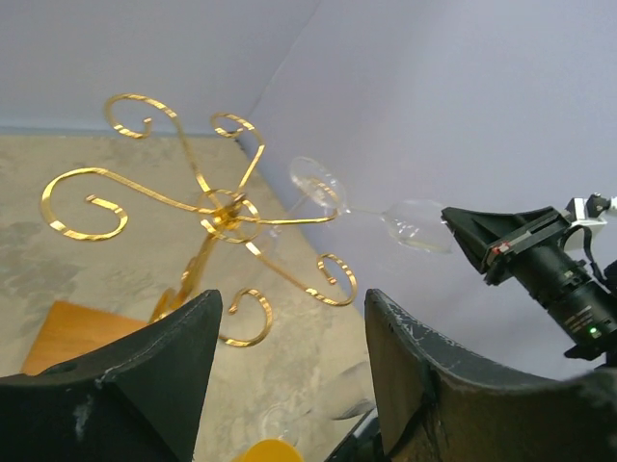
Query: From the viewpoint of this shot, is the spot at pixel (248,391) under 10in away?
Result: no
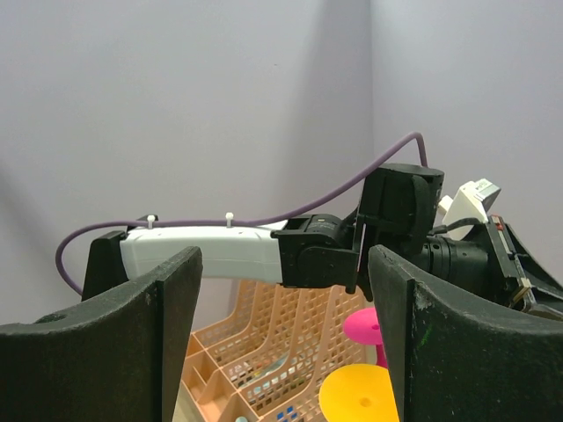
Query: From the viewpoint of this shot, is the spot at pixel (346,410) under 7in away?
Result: no
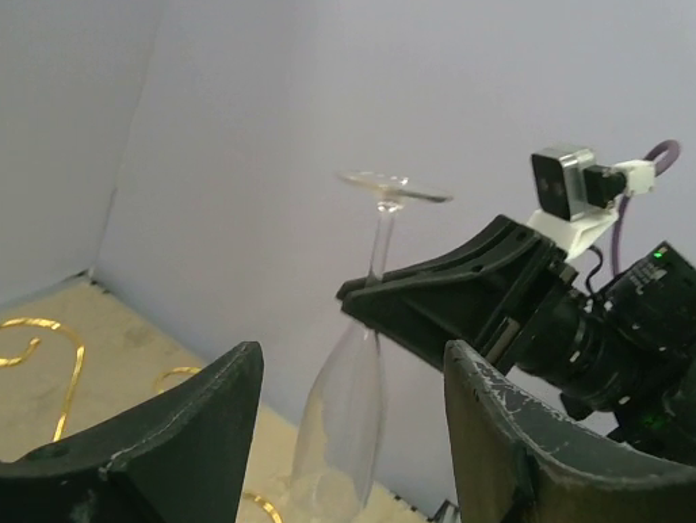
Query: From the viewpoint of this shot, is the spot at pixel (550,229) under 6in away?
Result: no
